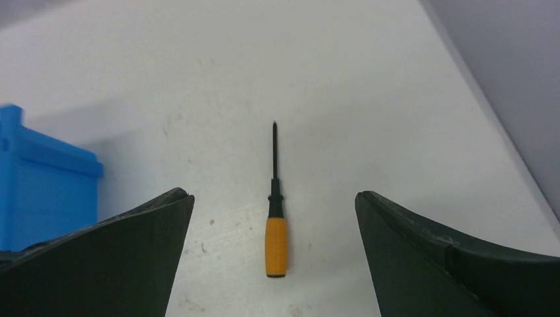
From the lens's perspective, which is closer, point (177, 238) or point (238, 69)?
point (177, 238)

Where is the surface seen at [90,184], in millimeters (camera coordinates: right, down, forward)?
(-210, 30, 319)

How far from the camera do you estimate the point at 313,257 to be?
284 mm

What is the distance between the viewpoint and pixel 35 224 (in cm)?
24.1

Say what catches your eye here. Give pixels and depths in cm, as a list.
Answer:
- screwdriver [275, 238]: 27.5 cm

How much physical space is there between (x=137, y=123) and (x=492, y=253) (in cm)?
36.3

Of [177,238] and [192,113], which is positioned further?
[192,113]

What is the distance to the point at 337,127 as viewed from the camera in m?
0.31

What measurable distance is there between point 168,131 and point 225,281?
18.0 centimetres

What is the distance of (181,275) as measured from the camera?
0.30m

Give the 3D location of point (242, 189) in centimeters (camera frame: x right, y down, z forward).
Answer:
(-3.8, 3.3, 31.0)

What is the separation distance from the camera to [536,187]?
28.4 centimetres

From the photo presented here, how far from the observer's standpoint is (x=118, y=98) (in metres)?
0.36

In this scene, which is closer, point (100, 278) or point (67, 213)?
point (100, 278)

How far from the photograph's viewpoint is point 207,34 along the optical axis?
363mm

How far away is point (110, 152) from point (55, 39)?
7.80 inches

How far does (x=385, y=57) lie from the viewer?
32.5 cm

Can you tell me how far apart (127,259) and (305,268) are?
224mm
